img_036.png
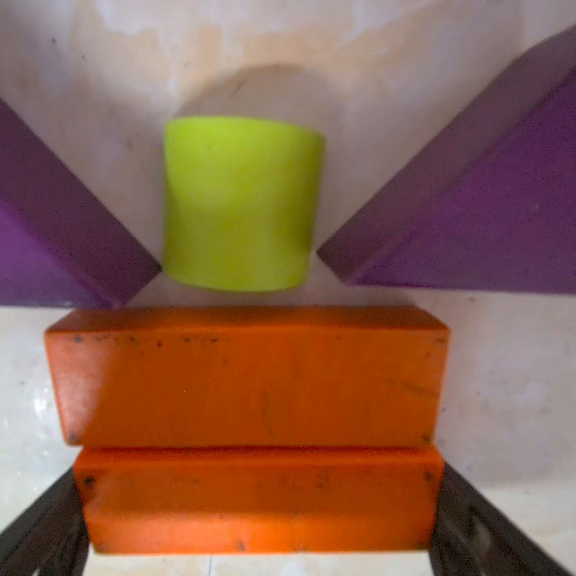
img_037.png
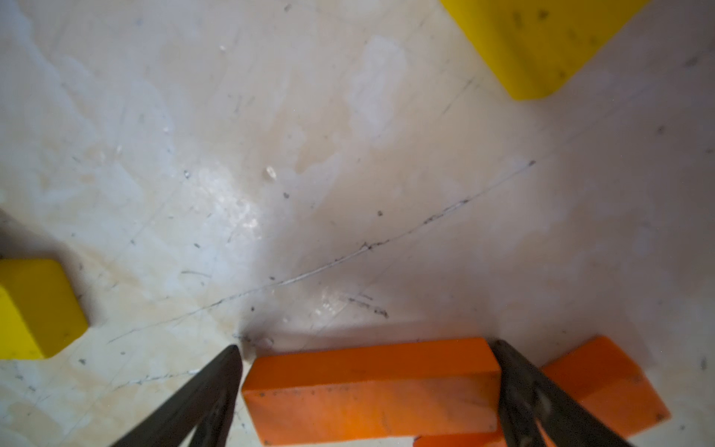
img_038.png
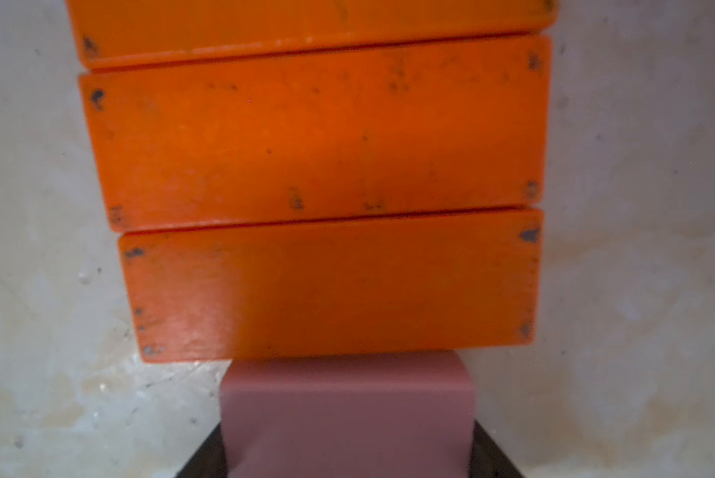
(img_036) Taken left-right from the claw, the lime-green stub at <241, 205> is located 0.1 cm to the left.
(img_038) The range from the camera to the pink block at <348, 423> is 7.9 cm.
